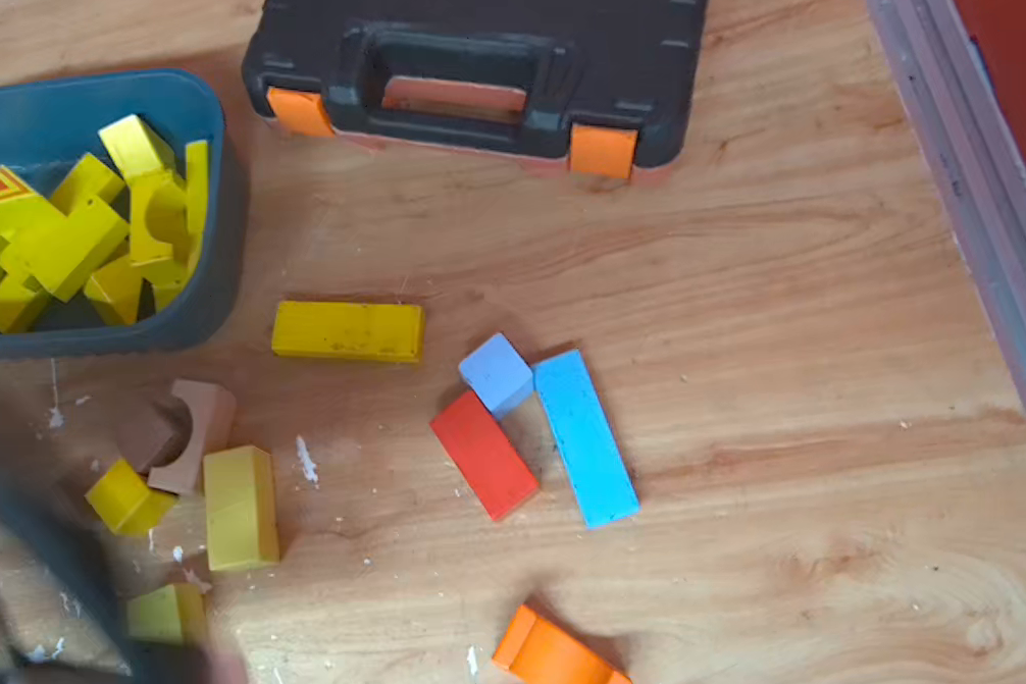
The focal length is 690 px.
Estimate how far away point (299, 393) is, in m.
0.420
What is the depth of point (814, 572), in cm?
34.1
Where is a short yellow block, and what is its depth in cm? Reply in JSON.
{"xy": [316, 328], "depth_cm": 41.4}
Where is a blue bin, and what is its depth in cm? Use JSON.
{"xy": [24, 129], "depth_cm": 47.2}
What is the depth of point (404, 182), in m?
0.448
